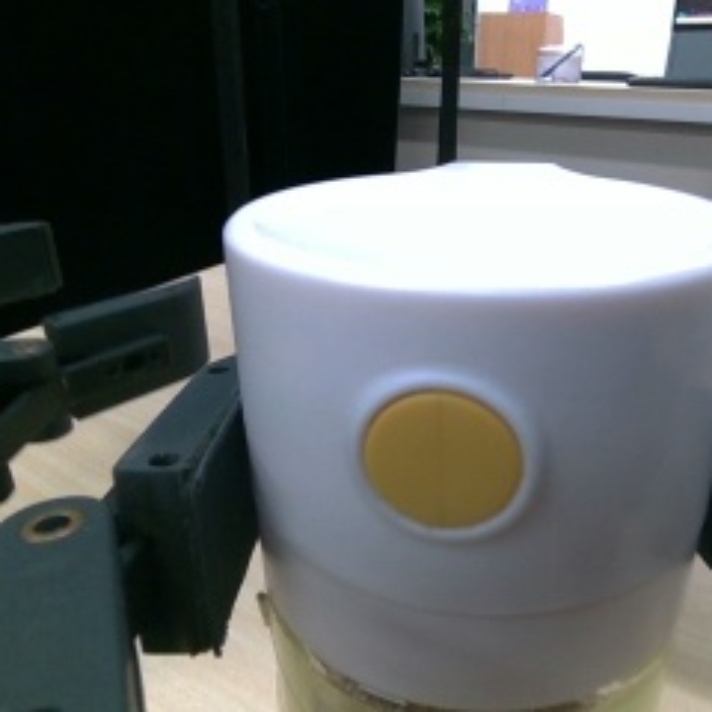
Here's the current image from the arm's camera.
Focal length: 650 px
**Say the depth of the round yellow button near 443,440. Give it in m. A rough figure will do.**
0.06 meters

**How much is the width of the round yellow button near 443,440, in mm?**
15 millimeters

